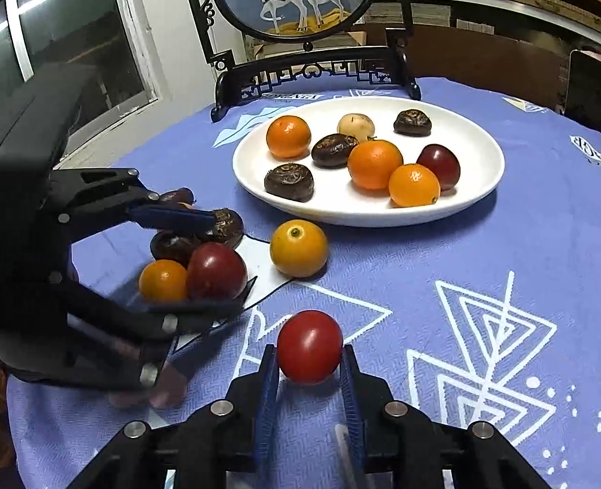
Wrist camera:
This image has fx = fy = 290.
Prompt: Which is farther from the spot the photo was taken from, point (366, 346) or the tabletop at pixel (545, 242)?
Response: Of point (366, 346) and the tabletop at pixel (545, 242), the one sitting further away is the tabletop at pixel (545, 242).

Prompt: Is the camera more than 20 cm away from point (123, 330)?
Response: No

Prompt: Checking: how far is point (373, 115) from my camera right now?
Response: From the look of it, point (373, 115) is 34.0 cm from the camera.

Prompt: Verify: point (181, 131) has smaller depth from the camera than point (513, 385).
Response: No

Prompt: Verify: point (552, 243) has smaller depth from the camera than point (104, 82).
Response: Yes

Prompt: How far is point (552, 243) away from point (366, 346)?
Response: Between point (552, 243) and point (366, 346), the distance is 17.3 cm.

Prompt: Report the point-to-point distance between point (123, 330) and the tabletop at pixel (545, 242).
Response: A straight line from point (123, 330) to the tabletop at pixel (545, 242) would be 27.7 cm long.

